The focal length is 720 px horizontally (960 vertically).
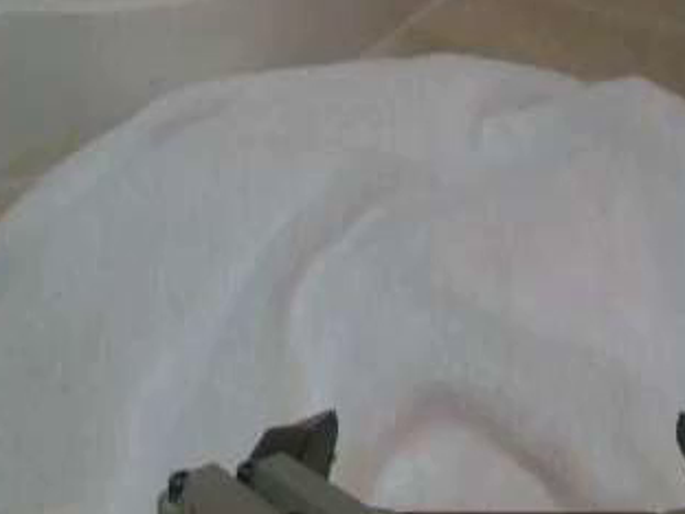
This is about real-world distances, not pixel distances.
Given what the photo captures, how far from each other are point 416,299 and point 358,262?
37mm

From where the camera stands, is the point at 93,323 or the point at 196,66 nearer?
the point at 93,323

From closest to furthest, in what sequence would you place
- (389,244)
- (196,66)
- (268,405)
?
1. (268,405)
2. (389,244)
3. (196,66)

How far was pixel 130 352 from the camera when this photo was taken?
1.258ft

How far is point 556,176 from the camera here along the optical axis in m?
0.414

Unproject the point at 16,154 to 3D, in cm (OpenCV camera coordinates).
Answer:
(-21.4, -5.3, 52.1)

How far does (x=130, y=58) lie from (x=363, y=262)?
226mm

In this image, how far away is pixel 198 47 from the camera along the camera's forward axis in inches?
21.22

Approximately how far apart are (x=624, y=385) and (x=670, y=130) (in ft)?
0.489

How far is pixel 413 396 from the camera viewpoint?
34.0cm

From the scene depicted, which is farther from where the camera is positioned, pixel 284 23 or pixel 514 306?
pixel 284 23

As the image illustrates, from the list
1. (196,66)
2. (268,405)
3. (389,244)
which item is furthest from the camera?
(196,66)

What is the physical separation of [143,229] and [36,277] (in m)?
0.059

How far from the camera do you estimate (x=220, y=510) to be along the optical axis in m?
0.147

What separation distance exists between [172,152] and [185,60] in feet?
0.300

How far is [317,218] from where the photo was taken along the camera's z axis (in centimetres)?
41.2

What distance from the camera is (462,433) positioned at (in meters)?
0.329

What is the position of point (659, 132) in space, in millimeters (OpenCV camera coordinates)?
(201, -59, 426)

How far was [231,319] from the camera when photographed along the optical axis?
379mm

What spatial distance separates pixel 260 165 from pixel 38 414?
15.1 cm

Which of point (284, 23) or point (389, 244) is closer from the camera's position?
point (389, 244)

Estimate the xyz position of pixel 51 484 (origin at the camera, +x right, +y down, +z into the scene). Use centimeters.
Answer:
(-12.6, 7.4, 34.8)

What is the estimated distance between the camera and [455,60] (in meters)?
0.469
